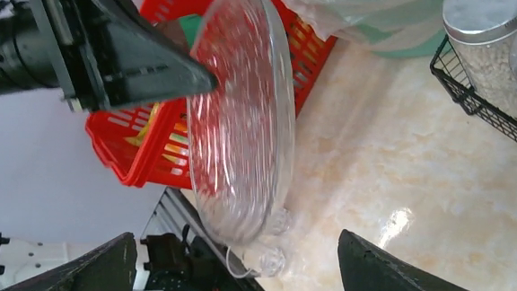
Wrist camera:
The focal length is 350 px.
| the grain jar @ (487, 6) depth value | 23.0 cm. |
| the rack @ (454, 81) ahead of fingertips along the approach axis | 19.3 cm. |
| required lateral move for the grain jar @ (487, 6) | Right. |
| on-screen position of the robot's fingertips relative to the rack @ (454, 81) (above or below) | Below. |
